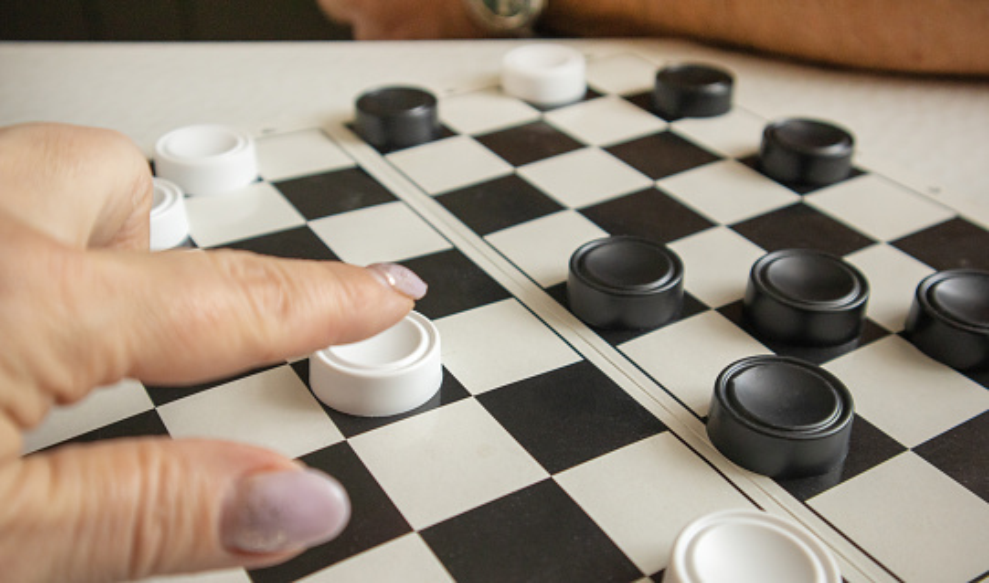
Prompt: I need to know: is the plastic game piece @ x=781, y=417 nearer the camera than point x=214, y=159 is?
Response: Yes.

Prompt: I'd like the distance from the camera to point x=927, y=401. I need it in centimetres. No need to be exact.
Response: 27 centimetres.

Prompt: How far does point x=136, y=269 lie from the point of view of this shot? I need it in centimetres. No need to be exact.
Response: 19 centimetres.

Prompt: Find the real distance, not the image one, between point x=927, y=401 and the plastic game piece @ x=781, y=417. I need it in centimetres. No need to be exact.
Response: 4 centimetres.

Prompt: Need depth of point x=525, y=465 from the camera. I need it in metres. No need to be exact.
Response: 0.25 metres.

